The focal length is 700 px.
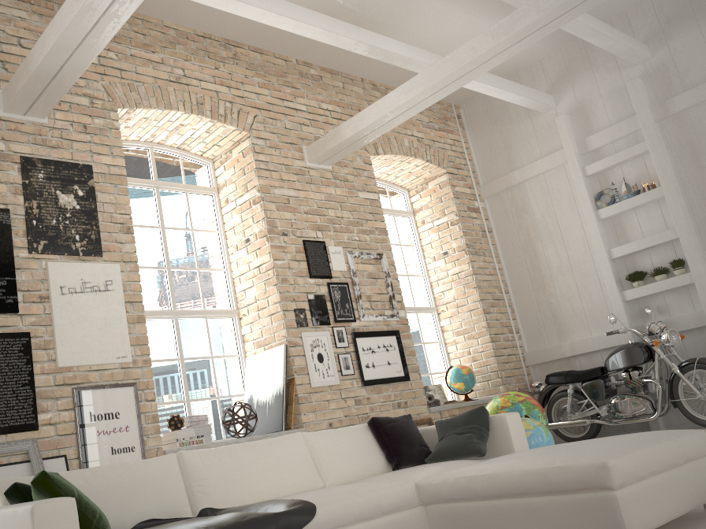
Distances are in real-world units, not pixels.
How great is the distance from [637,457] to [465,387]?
500 cm

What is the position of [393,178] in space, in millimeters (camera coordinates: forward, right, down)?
(9230, 514, -1117)

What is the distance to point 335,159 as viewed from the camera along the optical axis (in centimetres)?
738

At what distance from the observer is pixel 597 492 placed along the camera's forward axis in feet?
10.6

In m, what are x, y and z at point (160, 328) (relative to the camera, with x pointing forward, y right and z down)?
(6.25, -1.75, 0.59)

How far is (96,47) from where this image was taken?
14.9ft

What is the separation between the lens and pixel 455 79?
20.5 ft

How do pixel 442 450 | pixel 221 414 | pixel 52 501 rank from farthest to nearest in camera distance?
pixel 221 414 > pixel 442 450 > pixel 52 501

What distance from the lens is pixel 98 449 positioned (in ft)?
15.7

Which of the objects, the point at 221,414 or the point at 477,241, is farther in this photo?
the point at 477,241

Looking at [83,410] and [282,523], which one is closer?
[282,523]

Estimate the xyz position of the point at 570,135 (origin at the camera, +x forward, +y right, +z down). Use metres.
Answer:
(8.67, 2.55, -1.52)

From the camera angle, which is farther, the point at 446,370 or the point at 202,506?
the point at 446,370

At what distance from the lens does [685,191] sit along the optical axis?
26.0 ft

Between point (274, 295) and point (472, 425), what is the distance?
2.49m

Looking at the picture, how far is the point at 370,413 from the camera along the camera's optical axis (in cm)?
684

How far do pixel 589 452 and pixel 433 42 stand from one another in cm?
578

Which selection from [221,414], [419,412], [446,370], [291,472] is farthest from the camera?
[446,370]

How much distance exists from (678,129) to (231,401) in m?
5.54

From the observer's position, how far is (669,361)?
295 inches

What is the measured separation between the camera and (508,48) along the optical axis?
593 centimetres

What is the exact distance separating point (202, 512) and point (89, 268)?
228 centimetres

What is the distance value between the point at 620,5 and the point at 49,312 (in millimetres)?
6993
